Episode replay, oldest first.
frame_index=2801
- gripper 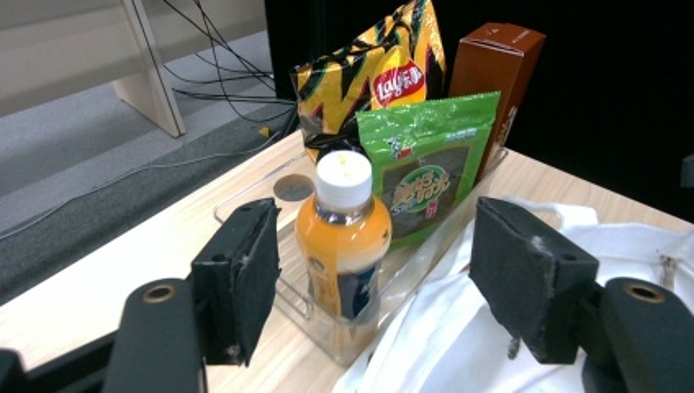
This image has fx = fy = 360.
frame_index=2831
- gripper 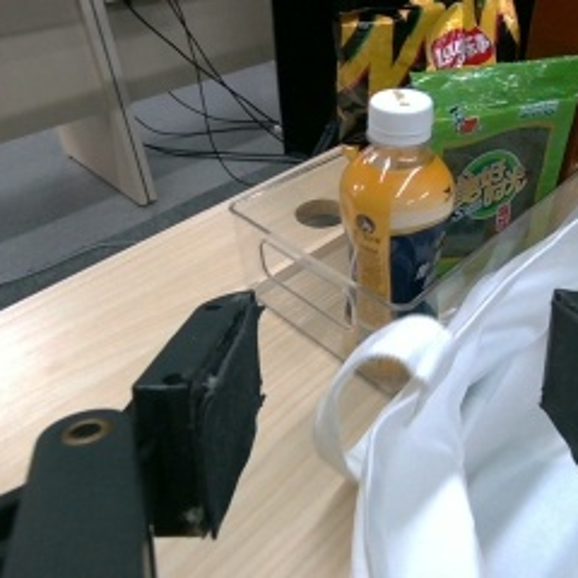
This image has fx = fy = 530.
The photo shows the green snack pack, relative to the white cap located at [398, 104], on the right.
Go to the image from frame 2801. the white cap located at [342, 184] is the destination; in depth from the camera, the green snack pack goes closer
